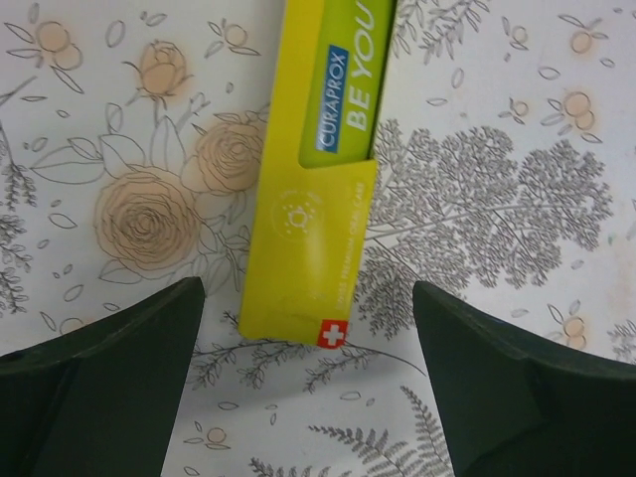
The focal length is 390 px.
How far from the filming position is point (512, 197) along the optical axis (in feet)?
0.528

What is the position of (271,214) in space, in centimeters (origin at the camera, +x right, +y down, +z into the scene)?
(-1.1, -0.8, 11.5)

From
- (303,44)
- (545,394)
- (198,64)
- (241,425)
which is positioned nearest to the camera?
(545,394)

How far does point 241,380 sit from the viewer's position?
160 millimetres

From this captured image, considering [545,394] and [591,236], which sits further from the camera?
[591,236]

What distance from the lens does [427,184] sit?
156 mm

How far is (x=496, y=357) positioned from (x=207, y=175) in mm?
113

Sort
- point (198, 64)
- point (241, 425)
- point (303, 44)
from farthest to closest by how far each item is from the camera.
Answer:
point (241, 425) > point (198, 64) > point (303, 44)

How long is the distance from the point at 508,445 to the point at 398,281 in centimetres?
8.6

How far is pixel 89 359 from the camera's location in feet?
0.248

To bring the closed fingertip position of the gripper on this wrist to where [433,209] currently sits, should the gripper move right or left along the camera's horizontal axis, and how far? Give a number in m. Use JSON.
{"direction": "right", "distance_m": 0.052}

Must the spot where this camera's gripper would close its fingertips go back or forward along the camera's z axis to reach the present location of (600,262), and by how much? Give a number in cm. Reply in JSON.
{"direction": "forward", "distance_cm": 2.0}

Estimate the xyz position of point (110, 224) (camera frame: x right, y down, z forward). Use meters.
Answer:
(-0.075, -0.007, 0.146)

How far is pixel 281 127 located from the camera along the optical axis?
0.113 metres

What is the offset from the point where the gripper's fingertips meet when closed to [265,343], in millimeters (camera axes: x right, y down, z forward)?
(-17, 23, 9)

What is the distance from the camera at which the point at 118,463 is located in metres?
0.088

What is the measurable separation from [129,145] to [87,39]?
39 mm

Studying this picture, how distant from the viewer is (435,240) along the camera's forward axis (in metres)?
0.160

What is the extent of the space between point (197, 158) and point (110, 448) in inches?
3.88

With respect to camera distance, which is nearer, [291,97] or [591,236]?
[291,97]

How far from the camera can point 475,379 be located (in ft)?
0.307

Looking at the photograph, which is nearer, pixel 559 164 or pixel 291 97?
pixel 291 97

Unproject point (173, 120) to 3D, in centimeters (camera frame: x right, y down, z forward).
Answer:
(-5.1, -4.5, 14.4)

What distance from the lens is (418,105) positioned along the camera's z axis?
15.2 centimetres

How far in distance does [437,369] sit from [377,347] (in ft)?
0.143

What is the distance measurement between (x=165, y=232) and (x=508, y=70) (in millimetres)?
149

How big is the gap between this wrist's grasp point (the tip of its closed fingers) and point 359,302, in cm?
2.5
